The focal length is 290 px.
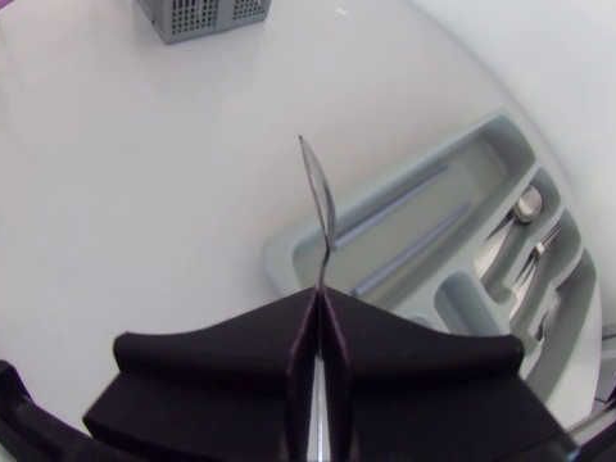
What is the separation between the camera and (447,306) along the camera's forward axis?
217 millimetres

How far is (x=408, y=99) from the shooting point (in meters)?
0.323

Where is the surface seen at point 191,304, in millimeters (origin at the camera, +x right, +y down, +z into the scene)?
(-79, 50, 183)

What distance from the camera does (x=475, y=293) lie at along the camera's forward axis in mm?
196

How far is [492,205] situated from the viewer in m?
0.249

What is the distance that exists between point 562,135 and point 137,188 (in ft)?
2.342

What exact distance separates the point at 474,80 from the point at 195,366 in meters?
0.572

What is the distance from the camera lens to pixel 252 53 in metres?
0.281

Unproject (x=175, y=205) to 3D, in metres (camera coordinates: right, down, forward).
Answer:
(-0.100, -0.018, 0.203)

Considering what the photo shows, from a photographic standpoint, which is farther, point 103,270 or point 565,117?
point 565,117

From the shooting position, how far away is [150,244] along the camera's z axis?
188 mm

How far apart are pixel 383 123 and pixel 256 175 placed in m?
0.154

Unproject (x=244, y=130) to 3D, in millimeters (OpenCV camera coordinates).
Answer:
(-57, -88, 242)

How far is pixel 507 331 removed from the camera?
0.620 feet

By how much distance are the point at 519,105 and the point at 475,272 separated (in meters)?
0.499

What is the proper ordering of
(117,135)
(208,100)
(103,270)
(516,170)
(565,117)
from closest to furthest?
(103,270)
(117,135)
(208,100)
(516,170)
(565,117)

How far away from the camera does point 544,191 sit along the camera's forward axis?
0.938ft

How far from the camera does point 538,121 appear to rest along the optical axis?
0.442 meters

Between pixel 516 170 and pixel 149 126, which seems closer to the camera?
pixel 149 126

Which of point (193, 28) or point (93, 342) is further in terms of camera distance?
point (193, 28)

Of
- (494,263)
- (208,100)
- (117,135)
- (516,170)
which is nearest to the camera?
(117,135)

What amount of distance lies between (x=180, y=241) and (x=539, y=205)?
1.327ft

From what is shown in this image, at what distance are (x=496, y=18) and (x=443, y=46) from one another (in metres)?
0.157
